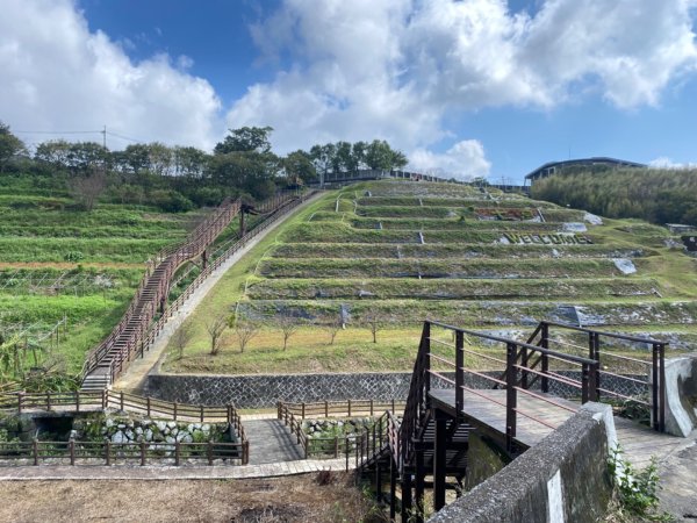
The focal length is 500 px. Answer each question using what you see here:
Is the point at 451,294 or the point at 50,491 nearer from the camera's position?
the point at 50,491

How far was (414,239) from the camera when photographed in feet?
132

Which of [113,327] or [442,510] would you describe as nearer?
[442,510]

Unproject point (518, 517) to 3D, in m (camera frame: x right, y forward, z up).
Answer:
(0.88, 2.56, -1.32)

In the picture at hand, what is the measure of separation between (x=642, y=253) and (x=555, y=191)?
114 ft

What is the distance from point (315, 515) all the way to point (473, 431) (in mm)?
5995

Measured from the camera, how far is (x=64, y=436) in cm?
1648

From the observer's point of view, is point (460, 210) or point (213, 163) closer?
point (460, 210)

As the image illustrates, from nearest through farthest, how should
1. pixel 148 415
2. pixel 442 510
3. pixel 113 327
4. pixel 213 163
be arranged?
1. pixel 442 510
2. pixel 148 415
3. pixel 113 327
4. pixel 213 163

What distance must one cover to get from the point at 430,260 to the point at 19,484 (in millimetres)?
27651

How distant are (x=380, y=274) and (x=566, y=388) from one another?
14.4m

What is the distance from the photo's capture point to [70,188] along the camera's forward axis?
52.9 metres

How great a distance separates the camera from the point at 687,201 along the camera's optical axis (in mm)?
62812

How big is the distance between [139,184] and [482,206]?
39.4 meters

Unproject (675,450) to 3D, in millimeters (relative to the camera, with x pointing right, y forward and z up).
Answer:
(3442, 5211, -1987)

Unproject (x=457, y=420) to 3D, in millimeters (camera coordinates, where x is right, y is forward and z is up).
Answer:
(1460, 6652, -2131)

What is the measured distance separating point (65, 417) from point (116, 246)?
2668 cm

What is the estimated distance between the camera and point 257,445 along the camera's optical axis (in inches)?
613

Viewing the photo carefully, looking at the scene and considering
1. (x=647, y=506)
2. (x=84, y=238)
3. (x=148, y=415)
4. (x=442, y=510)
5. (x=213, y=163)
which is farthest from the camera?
(x=213, y=163)

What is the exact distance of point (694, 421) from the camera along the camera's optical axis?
19.7 feet

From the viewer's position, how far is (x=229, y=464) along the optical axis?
14.4 metres

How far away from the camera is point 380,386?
20.8 meters

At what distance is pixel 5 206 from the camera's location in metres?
48.7
